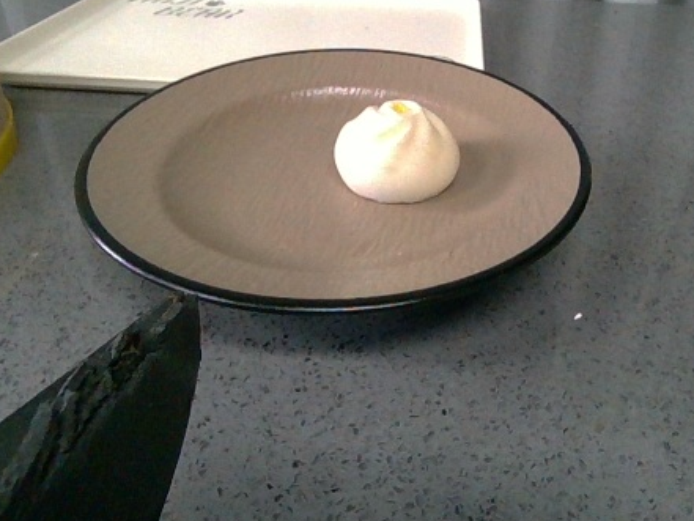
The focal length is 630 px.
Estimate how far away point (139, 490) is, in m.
0.08
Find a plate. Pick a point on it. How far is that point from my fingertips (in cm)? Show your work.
Where the fingertips would meet: pixel (440, 312), depth: about 10.0 cm
Plate: pixel (210, 188), depth: about 29.3 cm
Forward = object depth - fingertip depth = 29.3 - 10.0 = 19.3 cm
Right of the fingertips: about -9.2 cm
Down from the fingertips: about -1.5 cm
Total distance = sqrt(forward^2 + right^2 + down^2) = sqrt(19.3^2 + (-9.2)^2 + (-1.5)^2) = 21.4 cm
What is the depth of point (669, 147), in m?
0.39
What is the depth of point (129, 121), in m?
0.30
